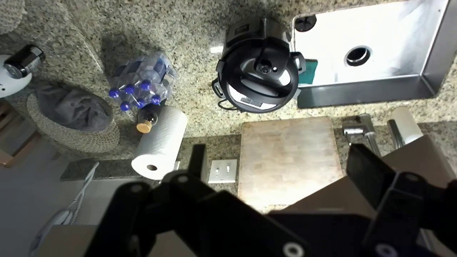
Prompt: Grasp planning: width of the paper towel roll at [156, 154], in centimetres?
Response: 15.5 centimeters

